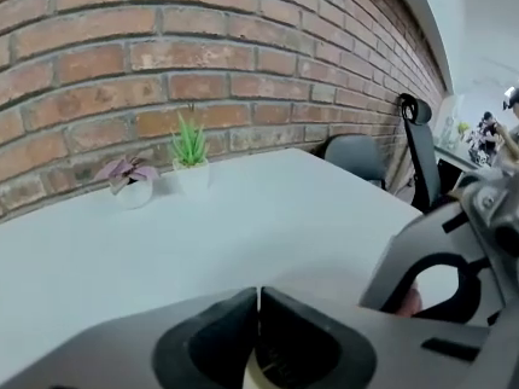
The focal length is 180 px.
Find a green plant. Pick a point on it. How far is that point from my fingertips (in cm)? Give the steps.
Where the fingertips would meet: pixel (269, 282), depth: about 11.0 cm
Green plant: pixel (190, 146), depth: about 25.0 cm
Ahead = object depth - fingertip depth = 25.0 - 11.0 = 14.0 cm
Right of the fingertips: about -10.5 cm
Down from the fingertips: about -13.0 cm
Straight-line distance = sqrt(ahead^2 + right^2 + down^2) = sqrt(14.0^2 + (-10.5)^2 + (-13.0)^2) = 21.8 cm
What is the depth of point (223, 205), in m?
0.26
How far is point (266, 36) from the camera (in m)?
0.30
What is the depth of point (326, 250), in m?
0.20
